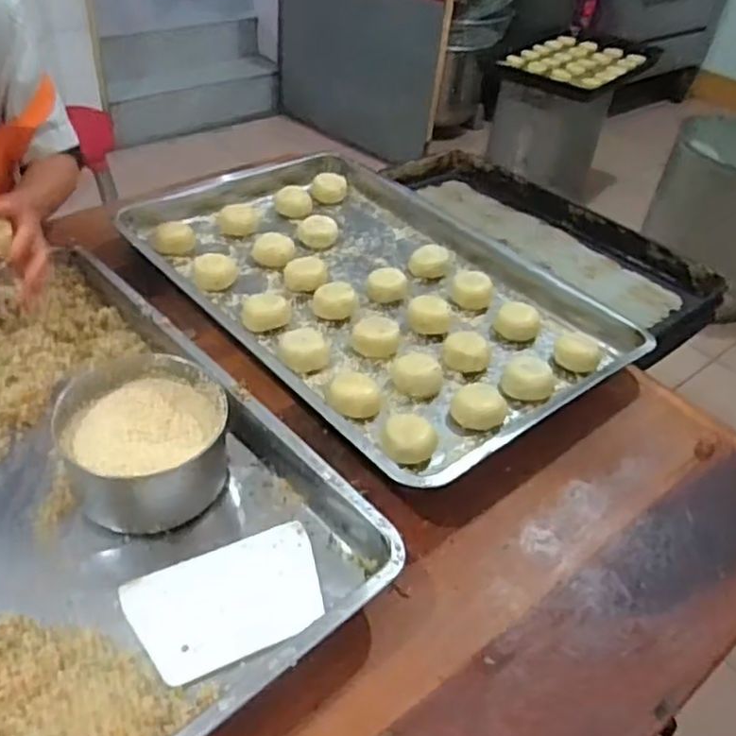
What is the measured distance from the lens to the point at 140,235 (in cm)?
89.5

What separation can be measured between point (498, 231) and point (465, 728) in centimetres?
94.6

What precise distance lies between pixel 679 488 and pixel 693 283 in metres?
0.558

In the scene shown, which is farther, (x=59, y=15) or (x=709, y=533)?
(x=59, y=15)

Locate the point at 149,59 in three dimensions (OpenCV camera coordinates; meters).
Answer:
(-0.787, -1.113, 2.524)

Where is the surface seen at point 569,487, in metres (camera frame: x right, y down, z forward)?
(0.191, 0.114, 0.682)

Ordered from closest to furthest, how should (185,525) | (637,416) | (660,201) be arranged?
(185,525)
(637,416)
(660,201)

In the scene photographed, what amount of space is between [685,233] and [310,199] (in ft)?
4.253

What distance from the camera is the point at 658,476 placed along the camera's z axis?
0.704 metres

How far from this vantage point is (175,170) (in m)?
2.578

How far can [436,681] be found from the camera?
1.757 ft

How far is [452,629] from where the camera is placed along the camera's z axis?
57.1 centimetres

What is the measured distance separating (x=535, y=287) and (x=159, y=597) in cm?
60.4

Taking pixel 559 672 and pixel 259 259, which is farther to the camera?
pixel 259 259

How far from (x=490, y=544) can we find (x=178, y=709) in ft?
0.950

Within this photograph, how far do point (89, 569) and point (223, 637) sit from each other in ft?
0.433

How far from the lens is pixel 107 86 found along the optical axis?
2.429m

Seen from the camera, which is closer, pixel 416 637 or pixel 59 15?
pixel 416 637

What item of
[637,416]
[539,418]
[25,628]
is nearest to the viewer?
[25,628]

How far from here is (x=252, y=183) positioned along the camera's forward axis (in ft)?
3.410

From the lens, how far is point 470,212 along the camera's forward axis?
1.342 m

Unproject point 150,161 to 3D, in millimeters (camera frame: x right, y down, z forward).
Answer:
(-790, -752, 2551)

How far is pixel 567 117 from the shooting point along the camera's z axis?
1987 millimetres
